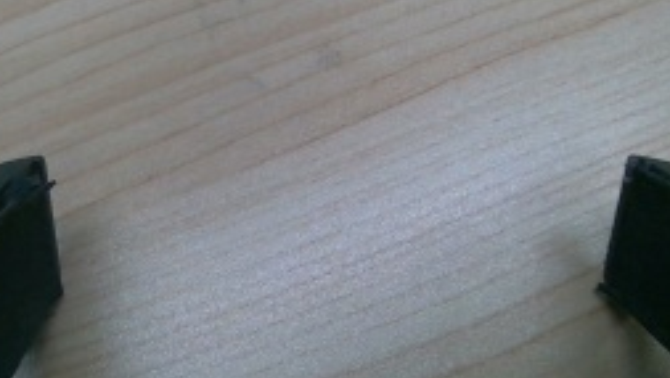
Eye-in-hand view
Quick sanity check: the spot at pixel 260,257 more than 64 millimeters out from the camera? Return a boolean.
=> True
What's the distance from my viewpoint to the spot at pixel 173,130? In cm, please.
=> Depth: 10.6 centimeters.
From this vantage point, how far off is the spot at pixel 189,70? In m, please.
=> That's 0.111 meters.
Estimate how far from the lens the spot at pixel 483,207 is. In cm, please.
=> The spot at pixel 483,207 sits about 10.7 centimeters away.
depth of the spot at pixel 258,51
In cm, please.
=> I'd estimate 11.5 centimeters.
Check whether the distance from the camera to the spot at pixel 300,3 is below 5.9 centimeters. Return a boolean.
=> False
